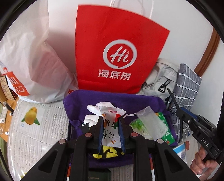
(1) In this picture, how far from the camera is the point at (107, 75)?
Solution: 0.243 meters
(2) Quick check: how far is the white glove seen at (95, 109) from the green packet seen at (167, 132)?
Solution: 0.242 meters
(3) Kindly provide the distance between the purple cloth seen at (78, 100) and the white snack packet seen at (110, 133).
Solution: 0.158 meters
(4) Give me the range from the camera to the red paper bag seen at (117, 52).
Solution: 0.189 meters
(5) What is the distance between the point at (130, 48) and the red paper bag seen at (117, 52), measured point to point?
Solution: 0.033 meters
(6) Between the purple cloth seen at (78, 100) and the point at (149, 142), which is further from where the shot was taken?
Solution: the purple cloth seen at (78, 100)
